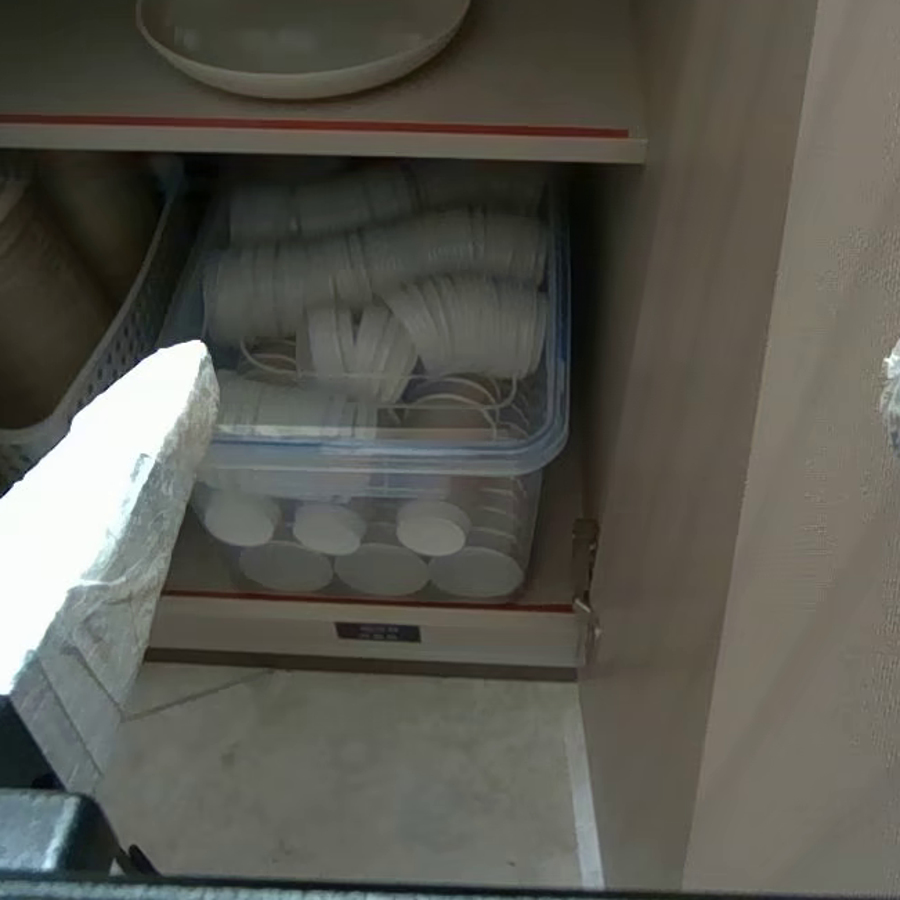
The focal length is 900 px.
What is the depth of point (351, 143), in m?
0.502
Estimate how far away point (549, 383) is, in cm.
65.1
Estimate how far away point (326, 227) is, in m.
0.771
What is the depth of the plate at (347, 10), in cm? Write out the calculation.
True size ≈ 20.4 cm
Edges: (137, 18), (467, 6)
Size in pixels = √((467 − 137)² + (18 − 6)²) = 330 px
Depth = focal length × true size ÷ size in pixels = 900 × 20.4 ÷ 330 = 55.6 cm
